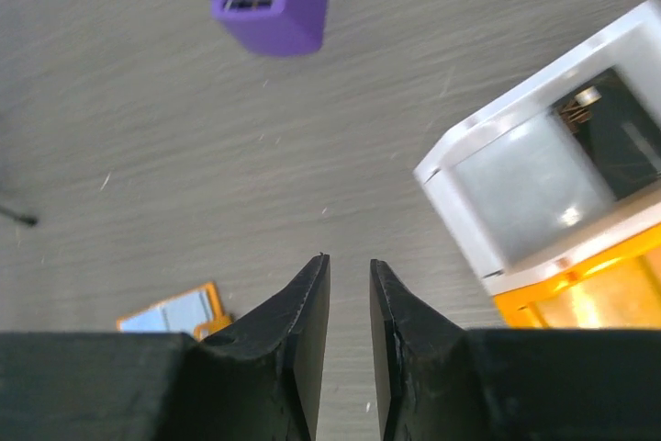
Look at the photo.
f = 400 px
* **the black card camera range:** 290 mm
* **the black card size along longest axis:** 88 mm
